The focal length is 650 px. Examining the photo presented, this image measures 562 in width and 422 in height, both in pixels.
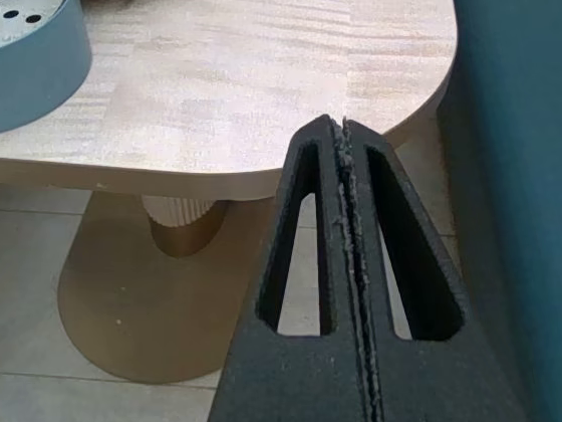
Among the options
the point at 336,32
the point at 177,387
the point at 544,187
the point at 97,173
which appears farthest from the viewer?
the point at 177,387

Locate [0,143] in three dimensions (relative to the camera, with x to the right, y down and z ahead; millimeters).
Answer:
(-146, -36, 332)

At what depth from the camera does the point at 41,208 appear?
1.234 m

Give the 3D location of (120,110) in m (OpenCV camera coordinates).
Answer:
(-0.088, -0.056, 0.350)

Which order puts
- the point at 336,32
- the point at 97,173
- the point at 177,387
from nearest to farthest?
the point at 97,173, the point at 336,32, the point at 177,387

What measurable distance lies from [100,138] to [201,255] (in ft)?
2.724

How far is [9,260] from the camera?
1161 mm

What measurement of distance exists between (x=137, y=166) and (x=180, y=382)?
758 mm

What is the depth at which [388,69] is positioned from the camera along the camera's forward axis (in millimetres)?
376

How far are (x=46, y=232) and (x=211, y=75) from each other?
0.926 meters

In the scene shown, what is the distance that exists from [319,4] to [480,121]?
482mm

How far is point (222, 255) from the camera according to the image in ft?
3.793

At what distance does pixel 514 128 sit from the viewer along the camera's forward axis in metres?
0.791

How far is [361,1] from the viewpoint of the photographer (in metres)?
0.423

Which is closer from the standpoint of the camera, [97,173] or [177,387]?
[97,173]

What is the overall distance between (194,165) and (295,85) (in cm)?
8.2

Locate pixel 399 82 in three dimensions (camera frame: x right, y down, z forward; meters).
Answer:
(0.068, -0.074, 0.368)

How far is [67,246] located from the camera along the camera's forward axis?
117.9 centimetres

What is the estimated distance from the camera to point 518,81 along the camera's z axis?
844mm

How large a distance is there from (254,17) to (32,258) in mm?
894

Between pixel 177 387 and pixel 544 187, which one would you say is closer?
pixel 544 187

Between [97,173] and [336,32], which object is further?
[336,32]

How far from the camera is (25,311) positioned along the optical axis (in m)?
1.097
